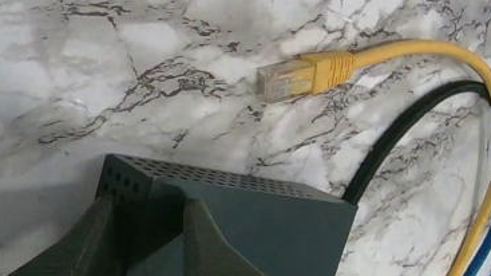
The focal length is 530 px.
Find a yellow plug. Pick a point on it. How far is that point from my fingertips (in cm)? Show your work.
Where the fingertips would meet: pixel (147, 211), depth ≈ 14.9 cm
Yellow plug: pixel (311, 71), depth ≈ 19.0 cm
Forward = object depth - fingertip depth = 19.0 - 14.9 = 4.1 cm
Right of the fingertips ≈ 5.7 cm
Down from the fingertips ≈ -4.5 cm
Total distance = √(forward² + right² + down²) = √(4.1² + 5.7² + (-4.5)²) = 8.3 cm
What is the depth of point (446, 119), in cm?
27.3
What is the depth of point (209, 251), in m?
0.10
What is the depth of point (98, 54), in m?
0.15
